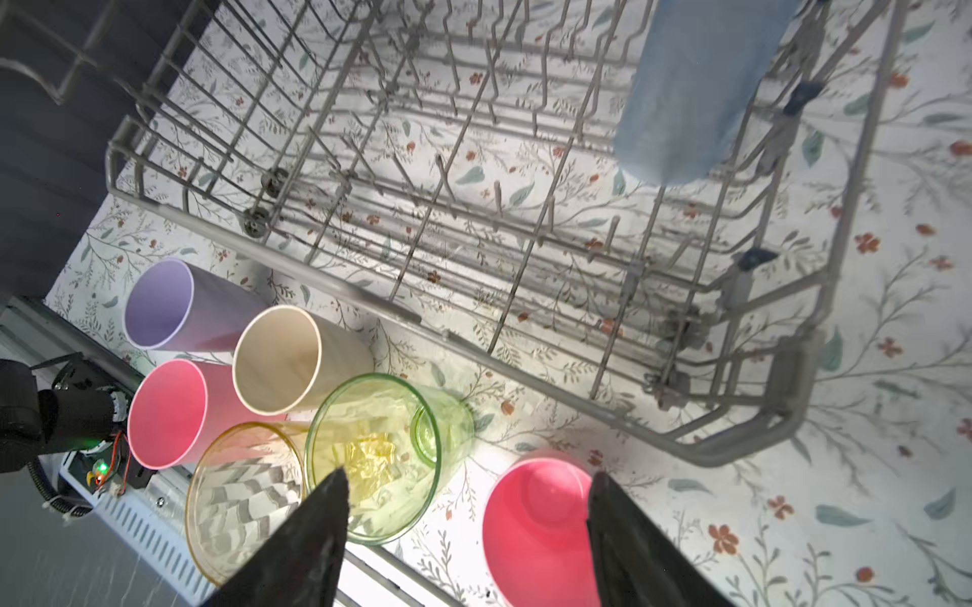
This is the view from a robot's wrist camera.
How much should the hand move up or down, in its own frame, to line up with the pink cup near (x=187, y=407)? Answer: You'd move 14.4 cm down.
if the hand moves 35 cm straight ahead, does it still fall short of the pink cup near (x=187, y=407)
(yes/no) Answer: no
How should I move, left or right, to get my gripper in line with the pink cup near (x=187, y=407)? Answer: Left, I think.
